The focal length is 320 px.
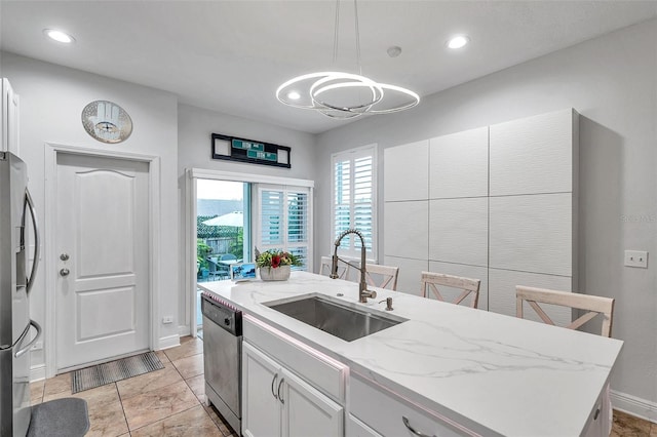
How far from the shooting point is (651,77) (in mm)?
2213

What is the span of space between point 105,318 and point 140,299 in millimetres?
338

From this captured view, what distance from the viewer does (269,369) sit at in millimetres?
1619

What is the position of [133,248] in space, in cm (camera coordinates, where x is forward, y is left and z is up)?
(335, 204, -32)

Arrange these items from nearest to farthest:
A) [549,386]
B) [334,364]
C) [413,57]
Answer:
1. [549,386]
2. [334,364]
3. [413,57]

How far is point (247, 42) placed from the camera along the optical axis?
2514mm

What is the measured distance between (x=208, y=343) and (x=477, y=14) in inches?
116

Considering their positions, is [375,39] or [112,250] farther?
[112,250]

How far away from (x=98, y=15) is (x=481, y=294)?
3607 millimetres

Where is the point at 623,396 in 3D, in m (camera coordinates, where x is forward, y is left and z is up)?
(2.33, -2.15, -1.30)

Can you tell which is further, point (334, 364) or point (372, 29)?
point (372, 29)

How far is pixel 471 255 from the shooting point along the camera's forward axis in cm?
284

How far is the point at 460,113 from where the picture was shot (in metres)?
3.28

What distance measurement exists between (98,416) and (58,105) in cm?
262

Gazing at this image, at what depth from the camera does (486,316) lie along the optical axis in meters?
1.66

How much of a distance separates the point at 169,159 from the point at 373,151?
2.44 meters

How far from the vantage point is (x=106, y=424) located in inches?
87.3

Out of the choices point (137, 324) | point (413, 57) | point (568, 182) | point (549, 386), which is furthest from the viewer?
point (137, 324)

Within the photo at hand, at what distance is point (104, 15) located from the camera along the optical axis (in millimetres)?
2178

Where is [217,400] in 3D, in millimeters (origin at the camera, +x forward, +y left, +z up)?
(2250, 784, -1283)

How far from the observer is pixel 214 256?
14.8ft

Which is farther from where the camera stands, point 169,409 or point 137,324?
point 137,324

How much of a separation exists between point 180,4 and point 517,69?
276 cm
